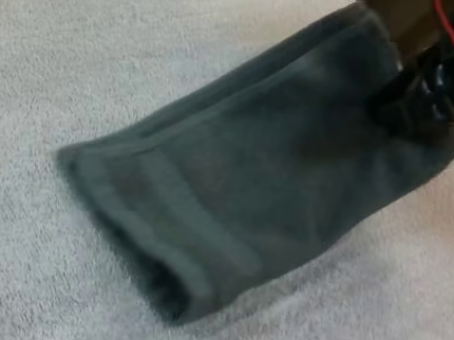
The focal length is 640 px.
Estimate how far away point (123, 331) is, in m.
0.394
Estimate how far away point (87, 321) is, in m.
0.387
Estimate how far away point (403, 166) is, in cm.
49.0
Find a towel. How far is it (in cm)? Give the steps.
Position in the image: (235, 183)
Opposite edges: (218, 79), (315, 257)
Size in pixels = sqrt((315 - 218)**2 + (257 - 79)**2) = 203 px
Physical size ~ 14.9 cm
Depth = focal length * physical size / size in pixels = 640 * 14.9 / 203 = 47.0 cm
